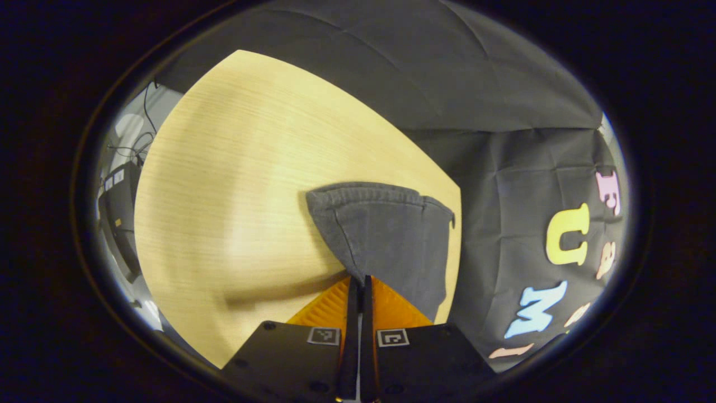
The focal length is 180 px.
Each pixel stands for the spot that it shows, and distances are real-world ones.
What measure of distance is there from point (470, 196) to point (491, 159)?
0.316 meters

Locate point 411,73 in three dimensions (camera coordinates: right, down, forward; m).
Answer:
(0.218, -0.600, 0.510)

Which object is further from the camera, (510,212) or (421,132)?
(421,132)

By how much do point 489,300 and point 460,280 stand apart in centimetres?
22.0

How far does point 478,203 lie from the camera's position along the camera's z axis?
0.803 meters

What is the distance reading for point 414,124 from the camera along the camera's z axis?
92.0 cm

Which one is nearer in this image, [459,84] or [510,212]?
[459,84]

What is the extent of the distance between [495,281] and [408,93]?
1094 millimetres

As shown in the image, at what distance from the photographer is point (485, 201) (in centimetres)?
78.0

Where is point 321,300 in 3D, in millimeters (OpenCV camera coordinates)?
(-24, 72, 102)

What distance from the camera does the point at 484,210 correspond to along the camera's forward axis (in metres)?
0.769

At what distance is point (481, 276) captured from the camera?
654 mm

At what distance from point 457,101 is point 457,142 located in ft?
1.338

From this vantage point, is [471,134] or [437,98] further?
[471,134]

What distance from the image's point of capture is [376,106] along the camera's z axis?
2.555 feet

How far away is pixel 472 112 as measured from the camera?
0.680 m

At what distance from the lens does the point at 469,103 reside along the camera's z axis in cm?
61.5
